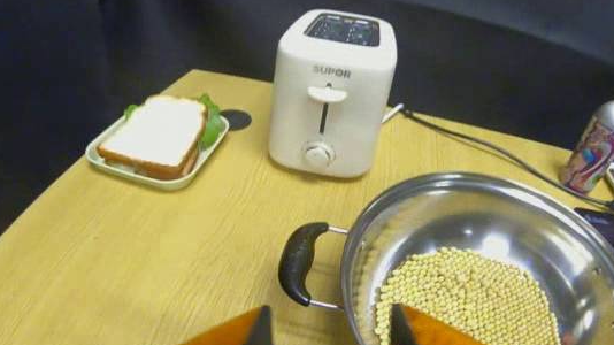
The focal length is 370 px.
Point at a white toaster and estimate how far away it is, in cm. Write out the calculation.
Location: (336, 45)
Edges: (274, 83), (386, 102)
Apparent size = √((386 − 274)² + (102 − 83)²) = 114 px
Actual size ≈ 10.9 cm
Distance = focal length × actual size / apparent size = 370 × 10.9 / 114 = 35.4 cm
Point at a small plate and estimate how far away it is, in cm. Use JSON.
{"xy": [100, 163], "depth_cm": 32.2}
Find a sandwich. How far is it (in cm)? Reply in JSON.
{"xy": [152, 146], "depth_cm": 33.7}
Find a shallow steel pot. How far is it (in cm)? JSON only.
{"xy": [474, 212], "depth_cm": 32.3}
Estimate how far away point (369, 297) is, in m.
0.258
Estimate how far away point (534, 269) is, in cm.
30.4
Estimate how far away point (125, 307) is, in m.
0.224
